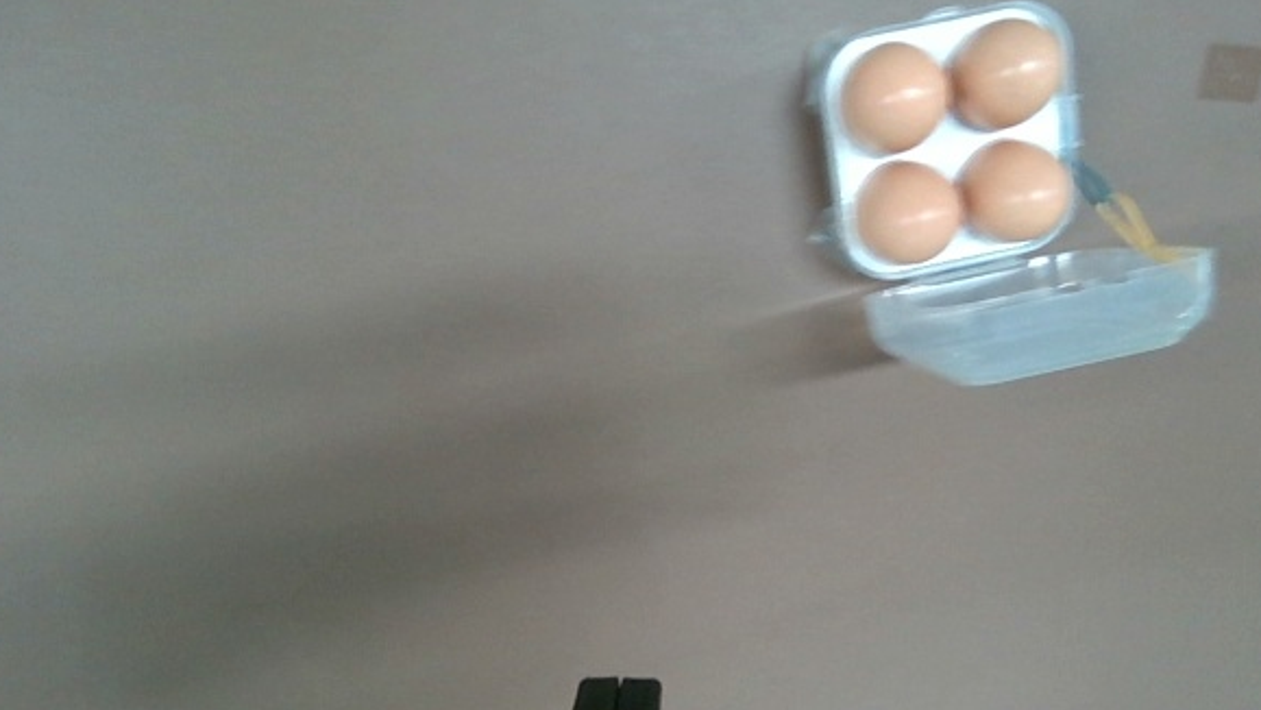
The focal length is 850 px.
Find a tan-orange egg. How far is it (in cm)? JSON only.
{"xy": [1018, 190], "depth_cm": 33.2}
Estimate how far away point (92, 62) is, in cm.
33.6
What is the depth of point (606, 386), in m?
0.397
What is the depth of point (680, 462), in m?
0.412
